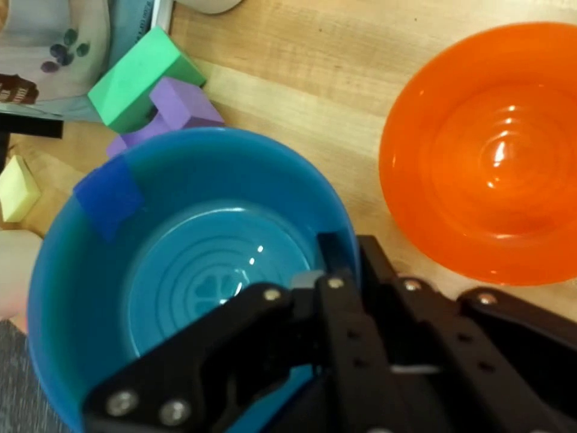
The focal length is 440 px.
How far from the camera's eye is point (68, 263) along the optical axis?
0.18m

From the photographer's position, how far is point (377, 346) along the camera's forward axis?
0.09m

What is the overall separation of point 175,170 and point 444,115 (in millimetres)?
157

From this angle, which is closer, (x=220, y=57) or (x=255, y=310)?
(x=255, y=310)

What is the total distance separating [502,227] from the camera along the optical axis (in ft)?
0.85

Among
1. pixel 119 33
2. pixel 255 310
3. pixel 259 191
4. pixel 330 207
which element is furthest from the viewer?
pixel 119 33

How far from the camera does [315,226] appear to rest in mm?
182

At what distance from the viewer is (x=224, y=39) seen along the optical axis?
0.34 metres

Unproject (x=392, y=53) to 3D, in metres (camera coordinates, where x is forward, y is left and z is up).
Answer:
(0.284, -0.066, 0.104)

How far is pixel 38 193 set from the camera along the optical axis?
446mm

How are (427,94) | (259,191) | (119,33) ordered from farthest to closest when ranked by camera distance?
1. (119,33)
2. (427,94)
3. (259,191)

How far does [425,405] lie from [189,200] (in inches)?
5.58

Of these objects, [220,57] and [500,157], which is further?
[220,57]

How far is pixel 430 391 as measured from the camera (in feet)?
0.29

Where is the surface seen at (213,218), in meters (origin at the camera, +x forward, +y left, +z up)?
(0.204, 0.035, -0.001)

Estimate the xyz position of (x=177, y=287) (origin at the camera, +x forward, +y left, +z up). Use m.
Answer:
(0.200, 0.051, -0.032)

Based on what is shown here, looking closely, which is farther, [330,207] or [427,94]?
[427,94]

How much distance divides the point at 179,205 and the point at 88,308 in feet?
0.19

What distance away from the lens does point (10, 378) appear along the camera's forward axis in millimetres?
2024

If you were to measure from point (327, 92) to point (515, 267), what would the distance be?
0.16 meters

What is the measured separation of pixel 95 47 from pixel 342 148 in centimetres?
19.0

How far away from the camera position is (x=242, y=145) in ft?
0.58

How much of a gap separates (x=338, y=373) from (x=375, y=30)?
0.843 ft
